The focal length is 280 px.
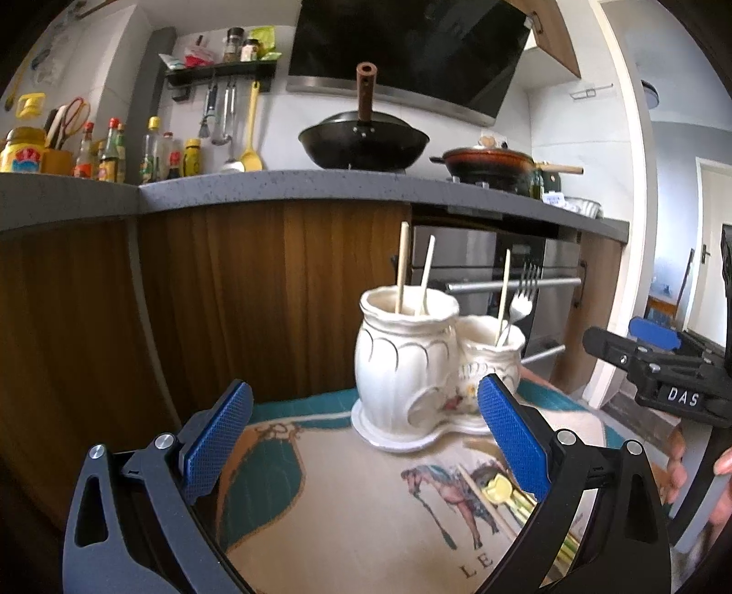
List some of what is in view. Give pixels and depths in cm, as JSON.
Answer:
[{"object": "patterned cloth", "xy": [347, 494], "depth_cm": 20.5}, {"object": "white ceramic double-pot utensil holder", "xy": [406, 374], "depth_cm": 21.4}, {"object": "fork", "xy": [519, 306], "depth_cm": 26.9}]

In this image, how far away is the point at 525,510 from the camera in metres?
0.167

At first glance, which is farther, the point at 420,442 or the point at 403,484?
the point at 420,442

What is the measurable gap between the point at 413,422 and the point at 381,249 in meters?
0.307

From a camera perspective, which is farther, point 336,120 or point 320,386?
point 336,120

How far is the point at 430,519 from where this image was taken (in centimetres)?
17.8

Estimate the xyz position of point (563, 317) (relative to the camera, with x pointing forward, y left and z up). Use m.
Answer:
(0.711, -0.605, -0.047)

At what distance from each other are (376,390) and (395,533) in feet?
0.416

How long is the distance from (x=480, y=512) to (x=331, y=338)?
36.8cm

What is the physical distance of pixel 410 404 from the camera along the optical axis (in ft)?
0.724

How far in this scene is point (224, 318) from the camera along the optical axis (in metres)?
0.416

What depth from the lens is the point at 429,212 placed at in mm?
543

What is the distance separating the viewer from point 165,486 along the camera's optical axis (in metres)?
0.044

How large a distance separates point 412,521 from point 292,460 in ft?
0.416

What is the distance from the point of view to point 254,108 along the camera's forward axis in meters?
0.718

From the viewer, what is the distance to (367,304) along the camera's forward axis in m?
0.230

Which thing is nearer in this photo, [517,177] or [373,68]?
[373,68]

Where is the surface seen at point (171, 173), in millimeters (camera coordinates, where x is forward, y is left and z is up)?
(622, 575, 380)
